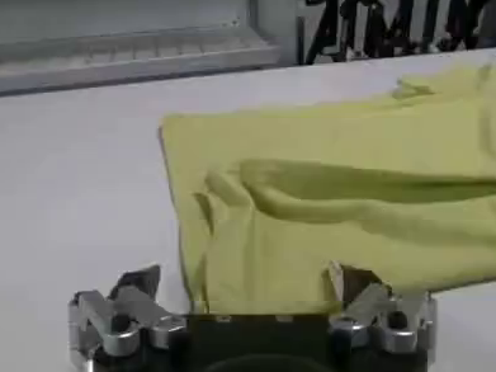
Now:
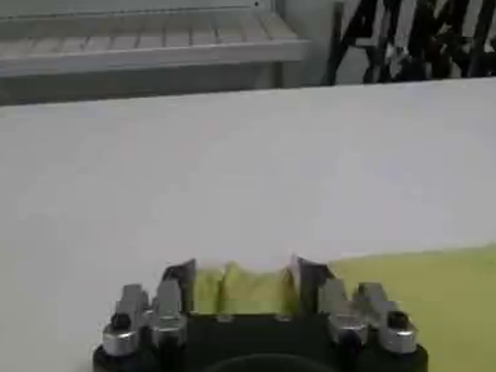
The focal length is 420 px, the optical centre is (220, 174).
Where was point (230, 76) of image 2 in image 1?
hidden
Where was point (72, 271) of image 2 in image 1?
[122, 157]
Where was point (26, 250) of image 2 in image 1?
[90, 152]
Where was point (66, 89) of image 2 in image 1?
hidden
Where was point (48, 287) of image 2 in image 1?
[109, 164]
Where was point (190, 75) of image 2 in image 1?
hidden
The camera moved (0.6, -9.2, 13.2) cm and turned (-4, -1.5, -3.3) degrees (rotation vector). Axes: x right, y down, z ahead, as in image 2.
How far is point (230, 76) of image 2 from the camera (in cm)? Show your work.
Match in image 1: hidden, so can't triangulate
Depth ≈ 125.3 cm
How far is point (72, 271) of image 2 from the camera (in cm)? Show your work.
Match in image 1: (122, 157)
Lens distortion: small
Without the rotation = (122, 157) rotated by (4, 1.5, 3.3) degrees = (135, 122)
Parallax in y = 122 - 271 = -149 px
Pixels from centre = 122 - 174 = -52 px
Depth = (focal length * move down - pixels from centre * move ahead) / parallax = (420 * (-9.2) - (-52) * 13.2) / (-149) = (-3864 - (-686.4)) / (-149) = -3177.6 / (-149) = 21.3 cm
